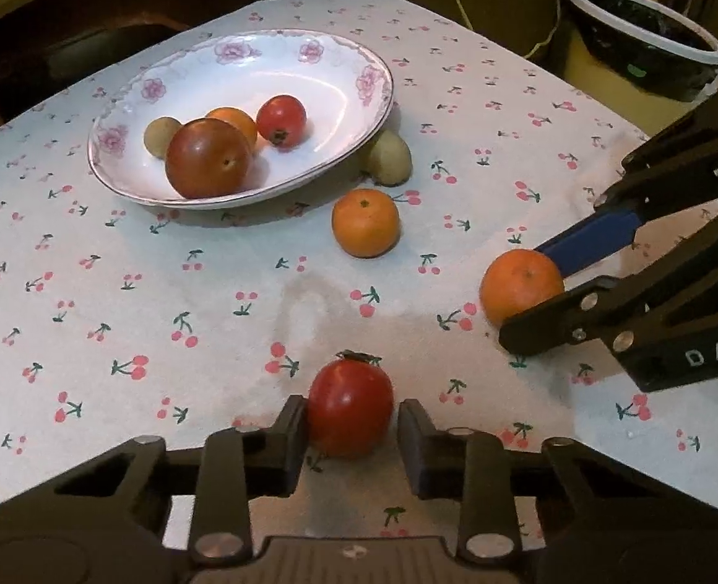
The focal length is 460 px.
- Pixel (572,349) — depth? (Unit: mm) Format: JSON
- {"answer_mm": 183}
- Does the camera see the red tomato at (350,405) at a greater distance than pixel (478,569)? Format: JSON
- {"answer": true}
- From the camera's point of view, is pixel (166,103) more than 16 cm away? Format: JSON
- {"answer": true}
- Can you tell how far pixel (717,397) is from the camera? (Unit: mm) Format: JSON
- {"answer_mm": 163}
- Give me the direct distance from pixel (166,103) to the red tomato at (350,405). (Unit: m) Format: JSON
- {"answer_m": 0.250}
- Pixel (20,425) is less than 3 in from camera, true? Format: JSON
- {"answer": false}
